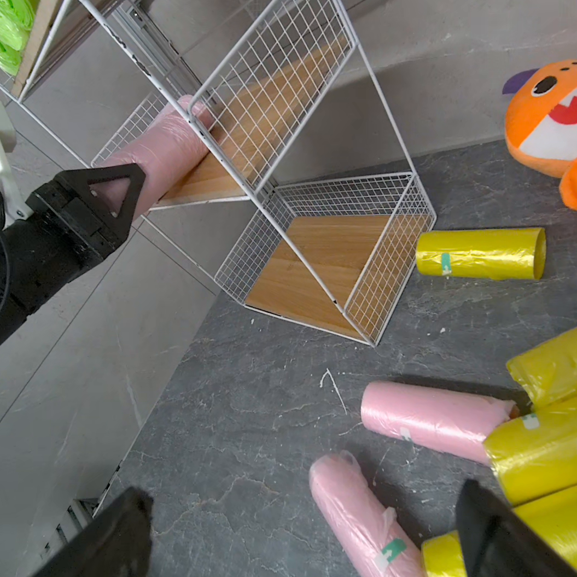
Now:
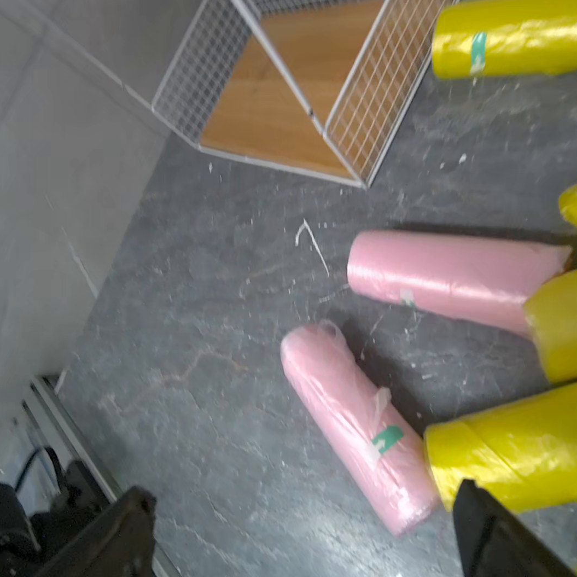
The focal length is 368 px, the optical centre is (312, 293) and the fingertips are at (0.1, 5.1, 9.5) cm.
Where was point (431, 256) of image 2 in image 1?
[421, 403]
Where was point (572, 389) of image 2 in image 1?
[525, 508]
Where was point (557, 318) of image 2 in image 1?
[505, 453]
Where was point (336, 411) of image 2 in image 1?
[353, 525]
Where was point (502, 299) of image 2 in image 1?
[470, 438]
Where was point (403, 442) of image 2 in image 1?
[406, 552]
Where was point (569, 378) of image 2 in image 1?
[522, 500]
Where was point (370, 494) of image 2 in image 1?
out of view
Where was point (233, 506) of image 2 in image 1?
out of view
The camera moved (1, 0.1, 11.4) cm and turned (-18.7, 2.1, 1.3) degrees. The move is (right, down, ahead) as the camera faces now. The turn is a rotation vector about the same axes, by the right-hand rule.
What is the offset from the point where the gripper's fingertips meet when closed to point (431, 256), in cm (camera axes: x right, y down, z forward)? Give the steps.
Same point in image 1: (421, 403)
Lens distortion: small
With the camera's turn undone = (421, 403) rotated by (18.7, -2.1, -1.3) degrees = (403, 277)
Disparity in x = 403 − 431 = -28 px
Pixels from centre = 403 − 312 = 91 px
Depth = (focal length × move right − pixels from centre × move ahead) / disparity = (368 × 1 − 91 × 11.4) / (-28) = (368 − 1037.4) / (-28) = -669.4 / (-28) = 23.9 cm
Right of the camera ≈ 7.8 cm
Down from the camera ≈ -2.2 cm
From the fingertips = (right, down, depth) − fingertips = (7.8, -2.2, 23.9) − (0.1, 5.1, 9.5) = (7.7, -7.3, 14.4) cm
Is that point where the fingertips would close? no
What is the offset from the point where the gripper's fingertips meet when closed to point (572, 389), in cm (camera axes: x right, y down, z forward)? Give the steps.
Same point in image 1: (525, 508)
Lens distortion: small
With the camera's turn undone = (525, 508) rotated by (18.7, -2.1, -1.3) degrees = (487, 362)
Disparity in x = 487 − 572 = -85 px
Pixels from centre = 487 − 312 = 175 px
Depth = (focal length × move right − pixels from centre × move ahead) / disparity = (368 × 1 − 175 × 11.4) / (-85) = (368 − 1995) / (-85) = -1627 / (-85) = 19.1 cm
Right of the camera ≈ 13.5 cm
Down from the camera ≈ 4.7 cm
From the fingertips = (right, down, depth) − fingertips = (13.5, 4.7, 19.1) − (0.1, 5.1, 9.5) = (13.4, -0.4, 9.6) cm
Is that point where the fingertips would close? no
